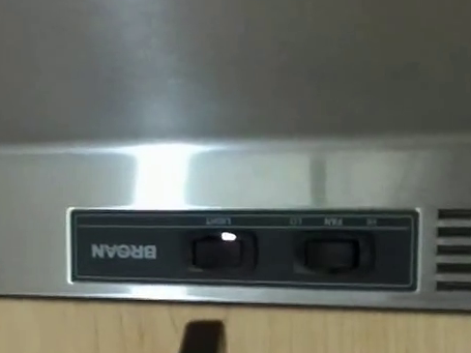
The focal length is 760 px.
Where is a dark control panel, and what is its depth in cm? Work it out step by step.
Pixel: (274, 255)
Edge pixels: (69, 249), (418, 251)
Span in the image = √((418 − 69)² + (251 − 249)²) = 349 px
Real span ≈ 14.7 cm
Depth = focal length × real span ÷ span in the image = 760 × 14.7 ÷ 349 = 32.0 cm
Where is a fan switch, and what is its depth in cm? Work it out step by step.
Pixel: (332, 257)
Edge pixels: (302, 256), (361, 256)
Span in the image = 361 − 302 = 59 px
Real span ≈ 2.3 cm
Depth = focal length × real span ÷ span in the image = 760 × 2.3 ÷ 59 = 29.6 cm
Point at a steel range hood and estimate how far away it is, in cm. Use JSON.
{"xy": [454, 54], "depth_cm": 22.3}
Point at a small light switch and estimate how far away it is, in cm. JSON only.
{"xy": [217, 255], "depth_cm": 30.3}
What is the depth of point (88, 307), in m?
0.324
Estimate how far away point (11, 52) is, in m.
0.249
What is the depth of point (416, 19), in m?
0.208
